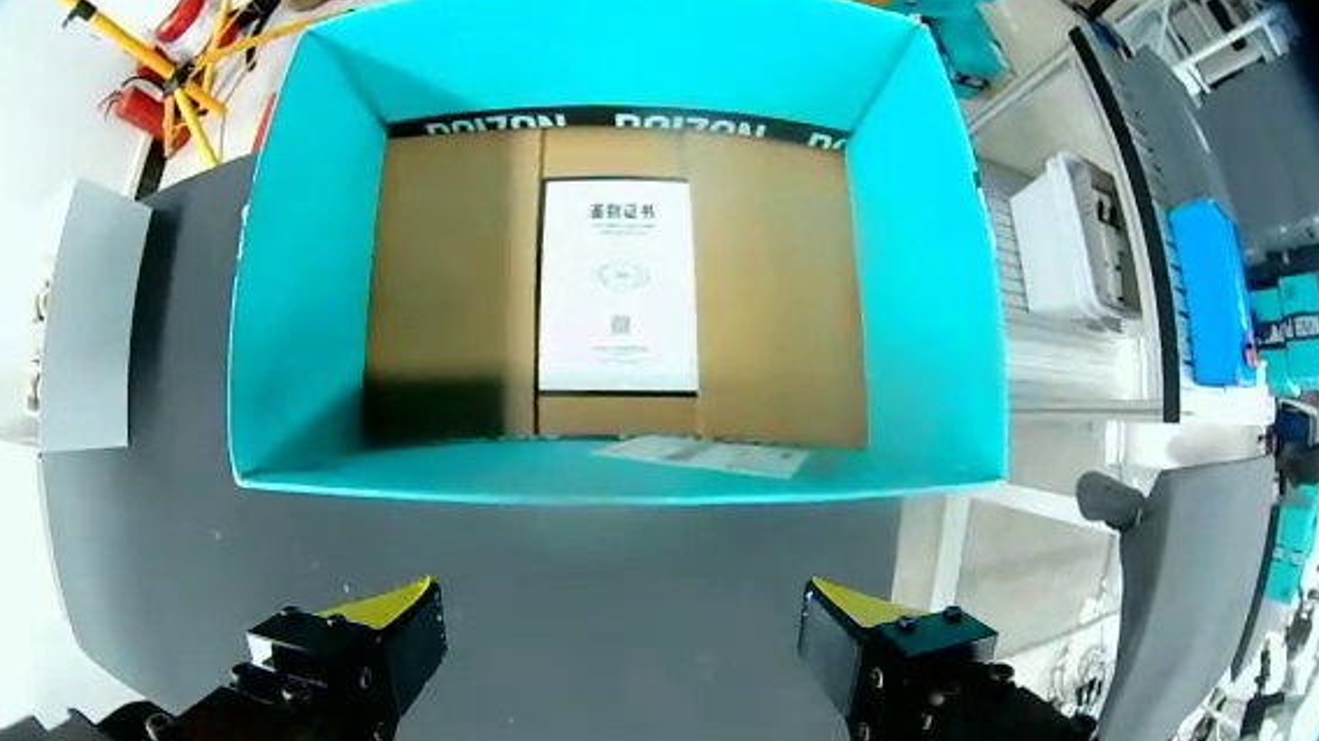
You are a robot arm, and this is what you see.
Operator: Find the depth of the white sheet. [millimetres]
Robot: About 345 millimeters
Operator: Find the depth of the teal shoebox. [millimetres]
Robot: About 241 millimeters
Operator: Find the true width of the white sheet. [millimetres]
Robot: About 112 millimeters
